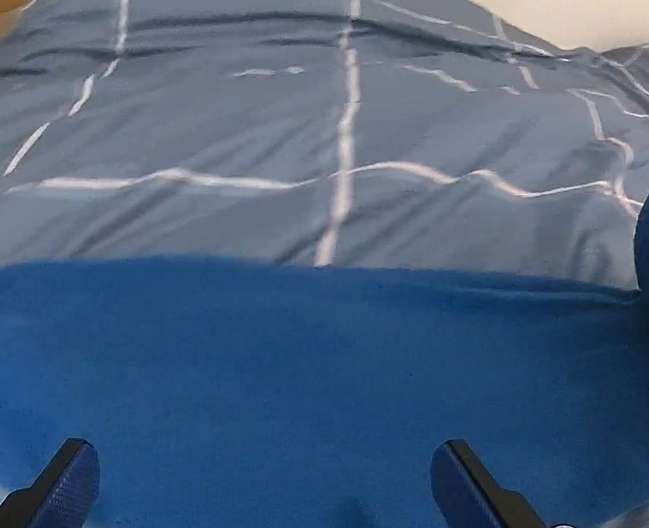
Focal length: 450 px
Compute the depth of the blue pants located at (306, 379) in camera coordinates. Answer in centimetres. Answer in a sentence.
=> I'd estimate 21.2 cm.
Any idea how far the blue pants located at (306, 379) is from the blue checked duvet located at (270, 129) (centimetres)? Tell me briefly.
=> Somewhere around 23.7 cm.
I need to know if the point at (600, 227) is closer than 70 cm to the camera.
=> Yep.
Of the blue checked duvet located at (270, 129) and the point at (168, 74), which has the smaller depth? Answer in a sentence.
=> The blue checked duvet located at (270, 129) is nearer the lens.
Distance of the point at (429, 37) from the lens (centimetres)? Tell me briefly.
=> Roughly 67.0 cm.
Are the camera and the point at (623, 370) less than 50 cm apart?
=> Yep.
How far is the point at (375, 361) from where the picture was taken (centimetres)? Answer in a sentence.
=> Its depth is about 22.6 cm.
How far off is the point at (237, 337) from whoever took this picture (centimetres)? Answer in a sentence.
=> It's roughly 22.3 cm from the lens.
